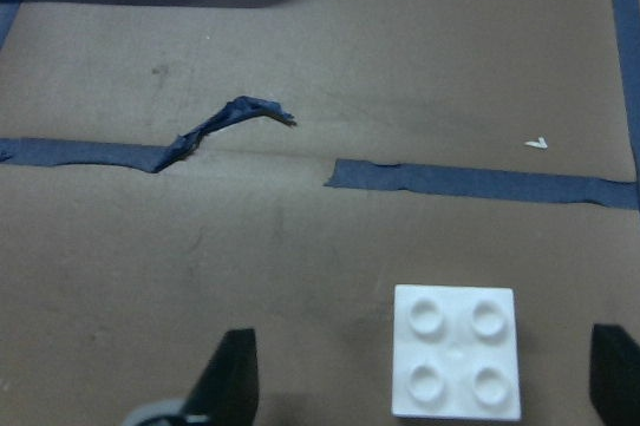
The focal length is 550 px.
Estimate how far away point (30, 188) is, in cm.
18.2
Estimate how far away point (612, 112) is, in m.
0.190
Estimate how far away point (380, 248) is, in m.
0.172
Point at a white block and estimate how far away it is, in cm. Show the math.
Location: (455, 332)
Opposite edges: (394, 351), (516, 353)
Apparent span = sqrt((516 - 394)**2 + (353 - 351)**2) = 122 px
True span ~ 3.1 cm
Depth = focal length * true span / apparent span = 550 * 3.1 / 122 = 14.0 cm
